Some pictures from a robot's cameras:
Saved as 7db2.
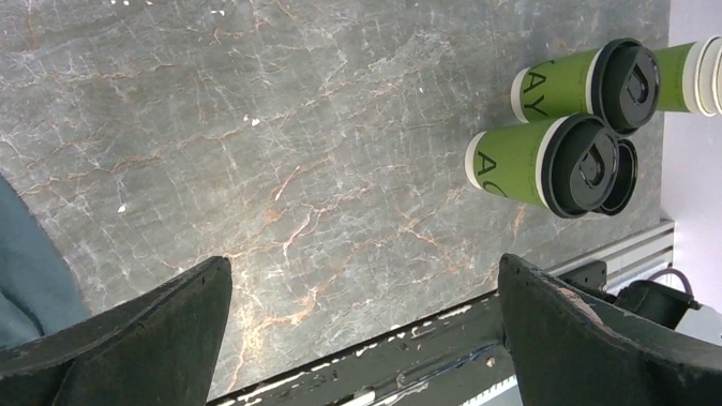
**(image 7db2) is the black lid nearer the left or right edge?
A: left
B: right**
B

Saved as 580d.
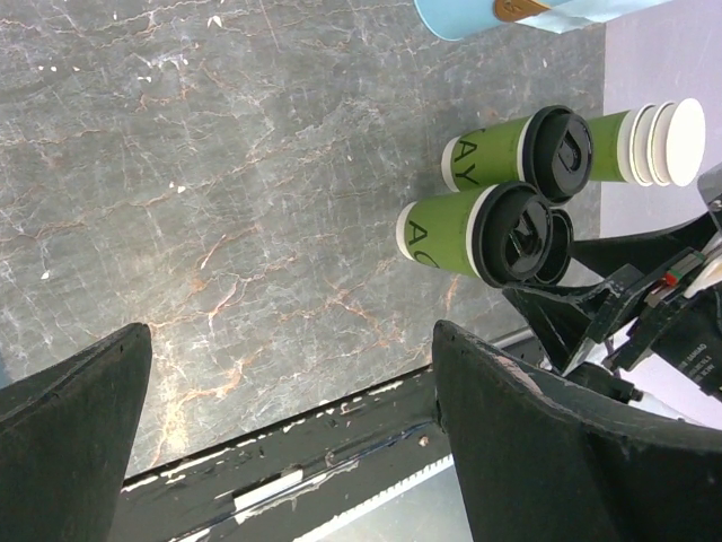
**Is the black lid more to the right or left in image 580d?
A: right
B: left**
A

